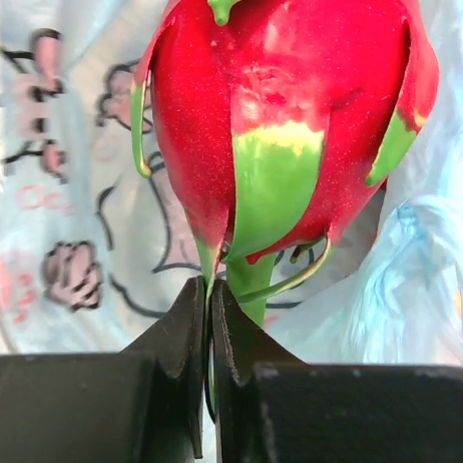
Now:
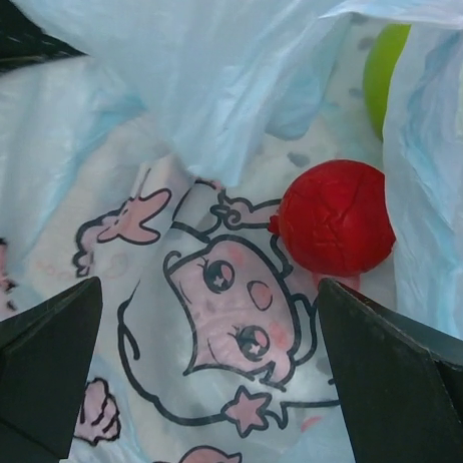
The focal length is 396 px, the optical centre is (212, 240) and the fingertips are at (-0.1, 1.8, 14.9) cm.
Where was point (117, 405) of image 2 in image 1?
[101, 275]
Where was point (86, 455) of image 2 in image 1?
[63, 320]
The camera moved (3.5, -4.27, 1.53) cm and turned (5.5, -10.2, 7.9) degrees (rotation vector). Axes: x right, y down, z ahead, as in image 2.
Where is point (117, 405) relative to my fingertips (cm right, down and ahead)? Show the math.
Match in image 1: (101, 275)
Lens distortion: small
With the camera's turn undone = (101, 275) rotated by (-5.5, 10.2, -7.9) degrees = (181, 322)
Disparity in y = 322 - 405 = -83 px
Pixels from centre = 322 - 240 = 82 px
Depth = (focal length * move down - pixels from centre * move ahead) / disparity = (396 * (-4.27) - 82 * 1.53) / (-83) = (-1690.92 - 125.46) / (-83) = -1816.38 / (-83) = 21.9 cm
Right of the camera = (x - centre x) * depth / focal length = (117 - 212) * 21.9 / 396 = -5.3 cm
Down from the camera = (y - centre y) * depth / focal length = (405 - 240) * 21.9 / 396 = 9.1 cm
Offset = (right, down, depth) - fingertips = (-5.3, 9.1, 21.9) - (-0.1, 1.8, 14.9) = (-5.2, 7.3, 7.0) cm
Between the fingers? no
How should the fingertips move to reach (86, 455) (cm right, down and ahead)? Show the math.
Match in image 1: (63, 320)
Lens distortion: small
With the camera's turn undone = (63, 320) rotated by (-5.5, 10.2, -7.9) degrees = (151, 370)
Disparity in y = 370 - 455 = -85 px
Pixels from centre = 370 - 240 = 130 px
Depth = (focal length * move down - pixels from centre * move ahead) / disparity = (396 * (-4.27) - 130 * 1.53) / (-85) = (-1690.92 - 198.9) / (-85) = -1889.82 / (-85) = 22.2 cm
Right of the camera ~ -7.2 cm
Down from the camera ~ 12.2 cm
Offset = (right, down, depth) - fingertips = (-7.2, 12.2, 22.2) - (-0.1, 1.8, 14.9) = (-7.1, 10.4, 7.3) cm
Between the fingers? no
